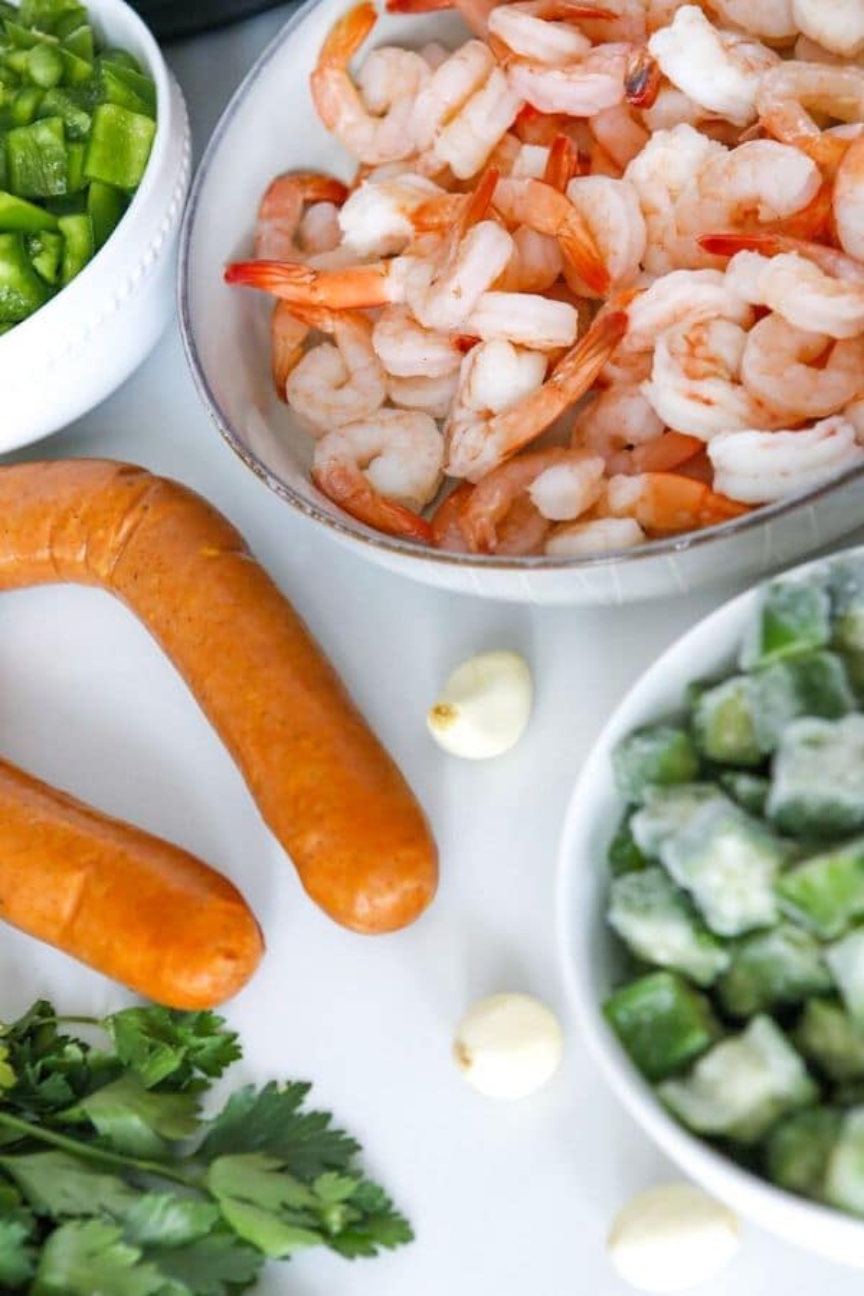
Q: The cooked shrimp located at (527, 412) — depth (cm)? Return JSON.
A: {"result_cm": 53.5}
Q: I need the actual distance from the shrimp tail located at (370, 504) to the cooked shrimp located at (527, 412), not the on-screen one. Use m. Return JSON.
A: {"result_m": 0.041}
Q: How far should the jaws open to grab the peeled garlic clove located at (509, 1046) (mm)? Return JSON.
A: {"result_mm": 21}
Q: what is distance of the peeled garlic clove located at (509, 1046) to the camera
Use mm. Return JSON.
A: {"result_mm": 506}
